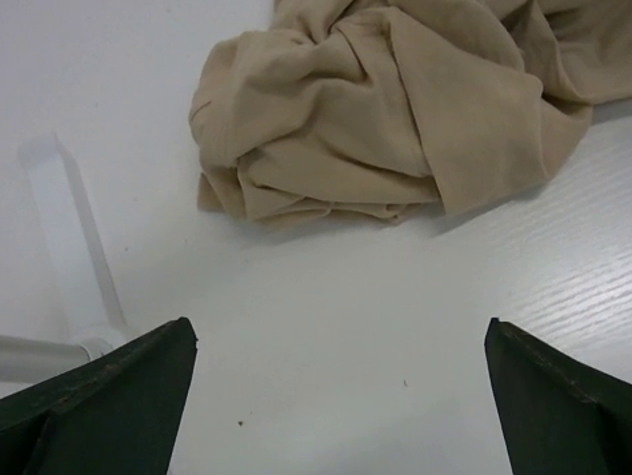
**what depth is pixel x=522, y=292 at
Report lengths in centimetres. Roughly is fine.**
30 cm.

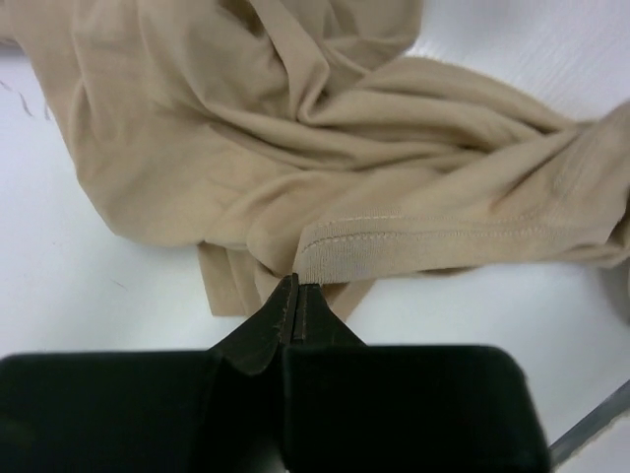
**what depth is pixel x=586, y=451 at
Report lengths in centimetres. Roughly is fine.**
29 cm.

